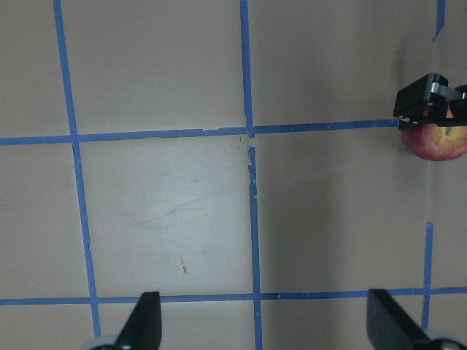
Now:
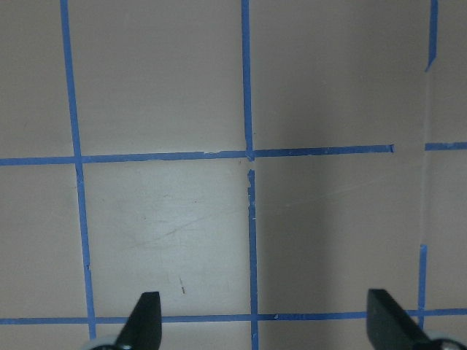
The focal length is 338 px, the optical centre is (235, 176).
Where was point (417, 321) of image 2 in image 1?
[423, 300]
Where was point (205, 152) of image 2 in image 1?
[204, 129]
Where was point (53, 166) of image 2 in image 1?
[50, 146]
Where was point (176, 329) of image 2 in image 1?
[178, 309]
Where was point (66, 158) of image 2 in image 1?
[62, 137]
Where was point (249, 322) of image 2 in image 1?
[251, 301]
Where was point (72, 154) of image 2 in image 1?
[68, 133]
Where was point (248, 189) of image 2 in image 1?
[249, 166]
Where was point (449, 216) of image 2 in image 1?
[456, 192]
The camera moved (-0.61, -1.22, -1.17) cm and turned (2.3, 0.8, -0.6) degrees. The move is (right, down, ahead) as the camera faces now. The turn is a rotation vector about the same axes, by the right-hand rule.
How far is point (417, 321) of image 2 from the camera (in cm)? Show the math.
Match in image 1: (423, 300)
Lens distortion: small
Without the rotation = (423, 300) rotated by (-2.3, -0.8, 0.6) degrees = (418, 317)
Disparity in y = 317 - 321 = -4 px, too small to triangulate
Estimated depth ≈ 48.7 cm
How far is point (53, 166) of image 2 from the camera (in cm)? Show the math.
Match in image 1: (50, 146)
Lens distortion: small
Without the rotation = (50, 146) rotated by (-2.3, -0.8, 0.6) degrees = (45, 157)
Disparity in y = 157 - 166 = -9 px, too small to triangulate
Estimated depth ≈ 47.1 cm
